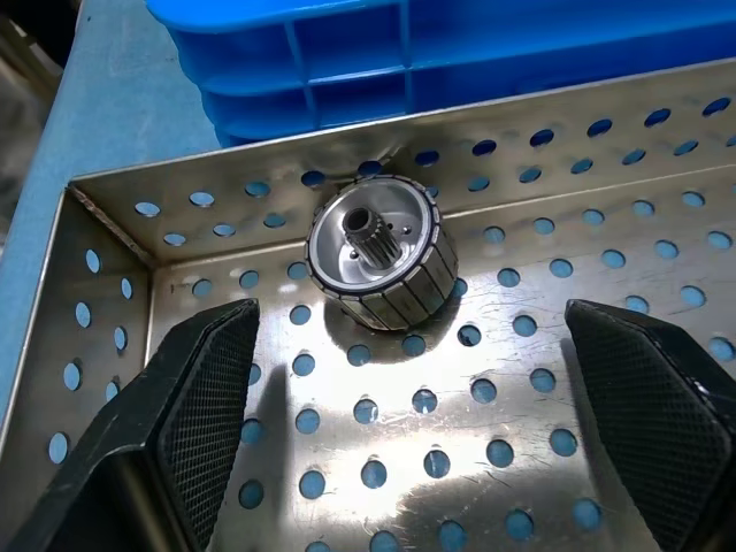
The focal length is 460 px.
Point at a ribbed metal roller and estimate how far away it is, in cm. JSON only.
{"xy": [380, 253], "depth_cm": 9.9}
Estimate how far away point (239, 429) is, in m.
0.09
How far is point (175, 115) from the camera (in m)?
0.17
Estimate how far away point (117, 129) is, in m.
0.17
